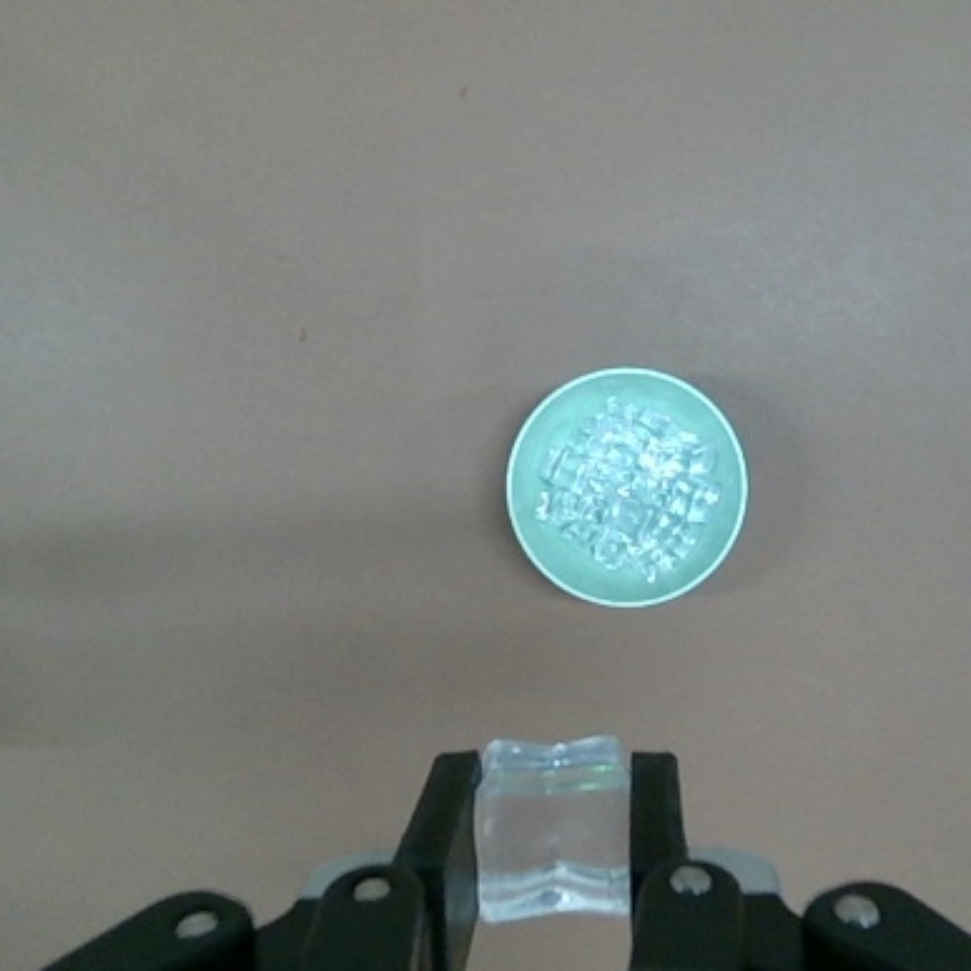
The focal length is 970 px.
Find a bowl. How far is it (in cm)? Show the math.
Location: (535, 530)
Edges: (505, 488), (748, 488)
Size in pixels = 748 - 505 = 243 px
Real size ~ 13.7 cm
Depth = focal length * real size / size in pixels = 970 * 13.7 / 243 = 54.7 cm
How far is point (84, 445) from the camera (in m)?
0.60
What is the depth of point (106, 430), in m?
0.60
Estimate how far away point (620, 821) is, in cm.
14.4
